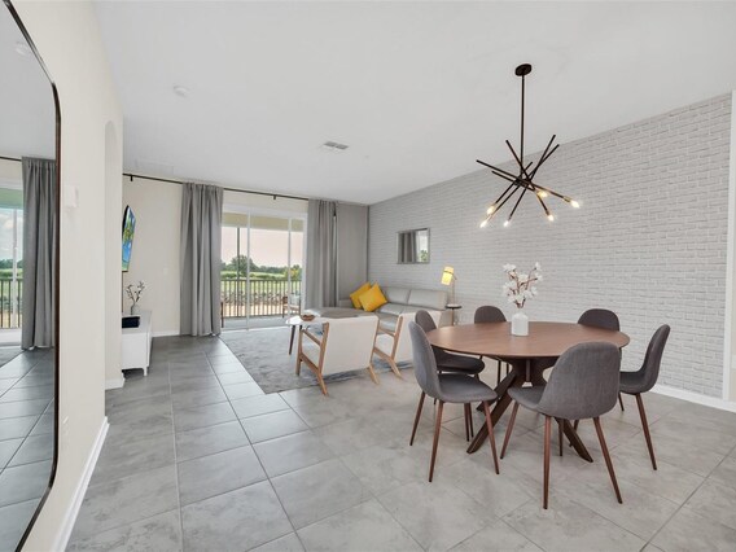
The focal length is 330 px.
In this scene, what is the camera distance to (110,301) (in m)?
2.99

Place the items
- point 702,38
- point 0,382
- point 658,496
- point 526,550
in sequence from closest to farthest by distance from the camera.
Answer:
point 0,382 < point 526,550 < point 658,496 < point 702,38

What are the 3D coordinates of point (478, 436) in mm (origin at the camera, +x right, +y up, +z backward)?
(772, -1112, -2289)

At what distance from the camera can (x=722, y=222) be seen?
2963 millimetres

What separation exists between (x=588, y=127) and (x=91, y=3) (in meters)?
4.41

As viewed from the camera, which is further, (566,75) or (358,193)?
(358,193)

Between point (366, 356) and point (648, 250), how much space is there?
3.15 metres

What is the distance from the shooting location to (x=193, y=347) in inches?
200

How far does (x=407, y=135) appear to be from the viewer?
391 centimetres

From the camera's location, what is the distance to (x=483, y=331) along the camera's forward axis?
106 inches

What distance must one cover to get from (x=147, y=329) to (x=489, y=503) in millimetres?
3887

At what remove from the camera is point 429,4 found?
78.7 inches

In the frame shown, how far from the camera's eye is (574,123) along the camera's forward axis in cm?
352

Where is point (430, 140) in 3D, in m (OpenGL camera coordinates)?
(0.78, 1.67, -4.05)

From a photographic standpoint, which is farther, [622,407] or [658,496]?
[622,407]

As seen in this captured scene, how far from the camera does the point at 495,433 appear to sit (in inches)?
100

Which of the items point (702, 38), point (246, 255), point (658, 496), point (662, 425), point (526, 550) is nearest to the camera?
point (526, 550)

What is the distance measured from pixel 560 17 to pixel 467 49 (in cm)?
58

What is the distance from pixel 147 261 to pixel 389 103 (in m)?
5.03

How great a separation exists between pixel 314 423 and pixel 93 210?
211 centimetres

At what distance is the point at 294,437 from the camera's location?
2456 millimetres

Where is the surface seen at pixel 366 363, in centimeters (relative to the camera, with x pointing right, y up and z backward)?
(-2, -96, -365)

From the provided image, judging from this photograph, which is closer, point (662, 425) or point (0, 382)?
point (0, 382)
